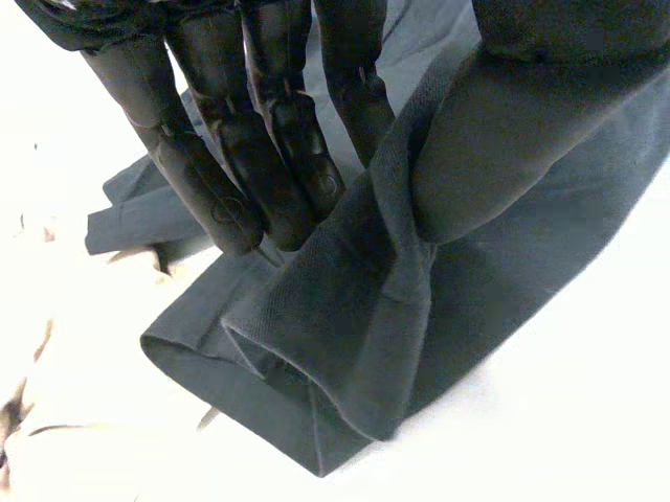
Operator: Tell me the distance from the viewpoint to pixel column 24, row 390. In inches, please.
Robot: 11.9 in
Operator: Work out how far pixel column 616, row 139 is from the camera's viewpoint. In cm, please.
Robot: 22.5 cm
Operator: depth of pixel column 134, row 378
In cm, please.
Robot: 26.1 cm
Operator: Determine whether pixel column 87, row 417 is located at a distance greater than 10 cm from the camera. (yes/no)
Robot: yes
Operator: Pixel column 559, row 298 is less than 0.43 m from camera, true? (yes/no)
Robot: yes
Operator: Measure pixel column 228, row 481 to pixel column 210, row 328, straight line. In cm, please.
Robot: 8.6 cm
